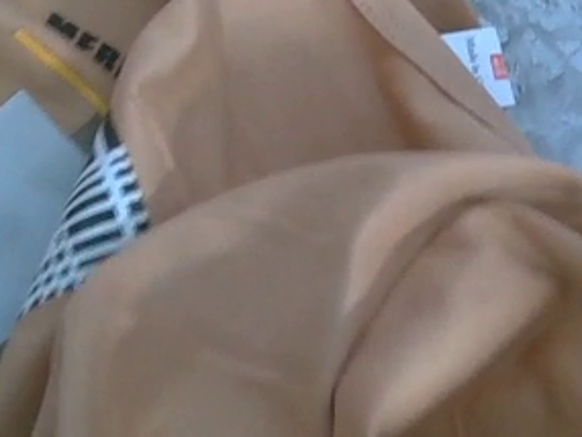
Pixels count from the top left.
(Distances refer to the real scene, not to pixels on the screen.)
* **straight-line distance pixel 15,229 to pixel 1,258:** 0.8 cm
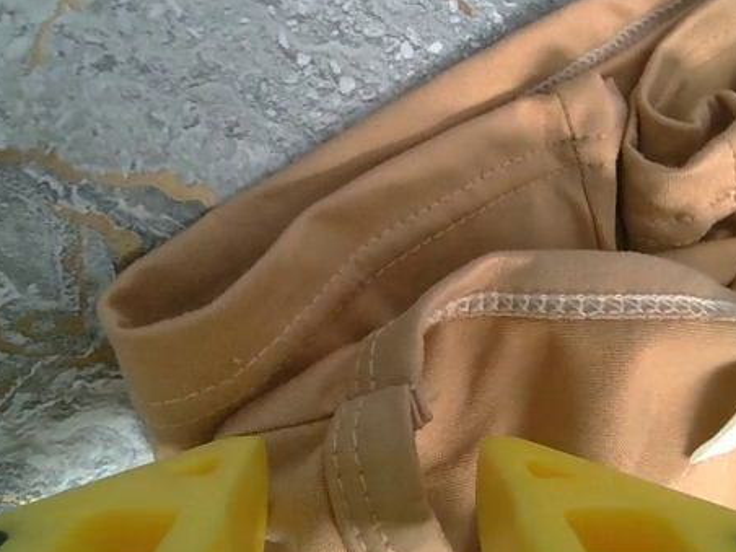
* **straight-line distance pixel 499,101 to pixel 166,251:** 7.1 cm
